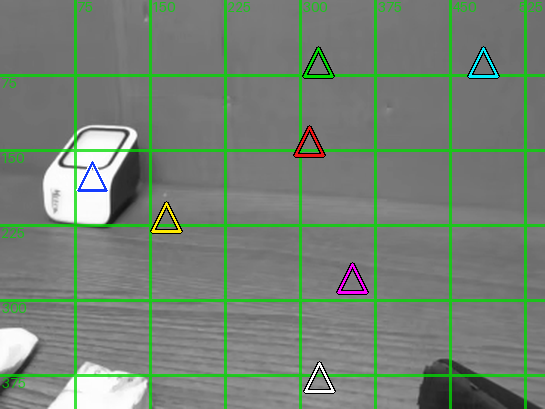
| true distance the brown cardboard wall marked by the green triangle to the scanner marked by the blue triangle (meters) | 0.292 |
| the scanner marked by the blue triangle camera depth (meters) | 0.525 |
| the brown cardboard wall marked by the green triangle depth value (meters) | 0.571 |
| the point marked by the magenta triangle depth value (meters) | 0.463 |
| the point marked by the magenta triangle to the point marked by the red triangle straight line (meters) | 0.211 |
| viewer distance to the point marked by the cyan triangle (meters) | 0.547 |
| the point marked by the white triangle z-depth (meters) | 0.347 |
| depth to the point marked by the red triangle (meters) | 0.611 |
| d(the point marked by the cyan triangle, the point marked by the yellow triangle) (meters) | 0.387 |
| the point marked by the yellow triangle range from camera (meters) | 0.569 |
